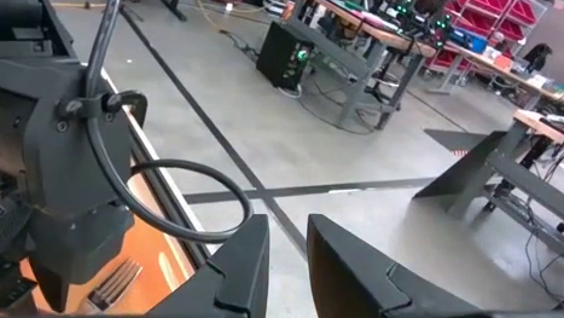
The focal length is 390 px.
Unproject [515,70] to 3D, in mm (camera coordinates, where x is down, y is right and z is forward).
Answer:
(-1097, 2898, 5074)

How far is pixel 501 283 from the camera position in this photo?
7.443 ft

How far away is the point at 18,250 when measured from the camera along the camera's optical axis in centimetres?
22.3

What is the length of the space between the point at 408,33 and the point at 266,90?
1242 millimetres

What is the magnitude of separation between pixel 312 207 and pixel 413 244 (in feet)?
2.058

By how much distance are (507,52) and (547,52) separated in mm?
455

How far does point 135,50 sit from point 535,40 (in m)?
4.956

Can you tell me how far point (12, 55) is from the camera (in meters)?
0.201

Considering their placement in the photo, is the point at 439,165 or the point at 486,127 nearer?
the point at 439,165

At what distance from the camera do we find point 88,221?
0.220 meters

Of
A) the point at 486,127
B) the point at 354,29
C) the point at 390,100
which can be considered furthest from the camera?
the point at 486,127

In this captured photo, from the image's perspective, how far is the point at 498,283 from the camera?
225.5 centimetres

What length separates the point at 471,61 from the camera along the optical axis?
5274 mm

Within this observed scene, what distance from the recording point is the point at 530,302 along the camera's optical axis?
220.5 cm

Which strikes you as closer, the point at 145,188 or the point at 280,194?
the point at 145,188

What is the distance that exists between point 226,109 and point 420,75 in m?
3.755

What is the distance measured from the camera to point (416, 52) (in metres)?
3.288

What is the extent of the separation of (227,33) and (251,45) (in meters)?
0.371

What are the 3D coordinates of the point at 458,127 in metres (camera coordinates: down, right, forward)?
(-0.356, 1.999, 4.597)

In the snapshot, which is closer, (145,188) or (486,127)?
(145,188)

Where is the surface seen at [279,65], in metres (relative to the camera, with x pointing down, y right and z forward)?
(-0.845, -0.028, 3.612)

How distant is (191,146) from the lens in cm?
229.8

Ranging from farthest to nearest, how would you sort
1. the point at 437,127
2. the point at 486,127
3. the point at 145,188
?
the point at 486,127
the point at 437,127
the point at 145,188
